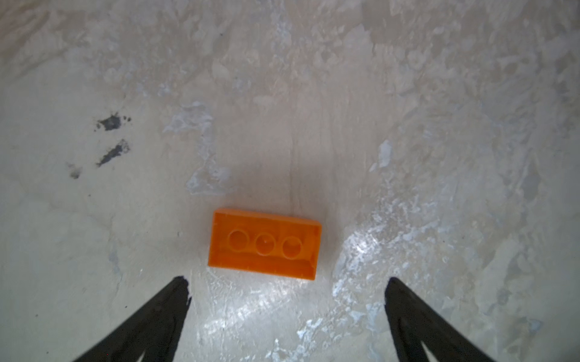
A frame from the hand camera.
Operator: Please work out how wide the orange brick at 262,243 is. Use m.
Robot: 0.033
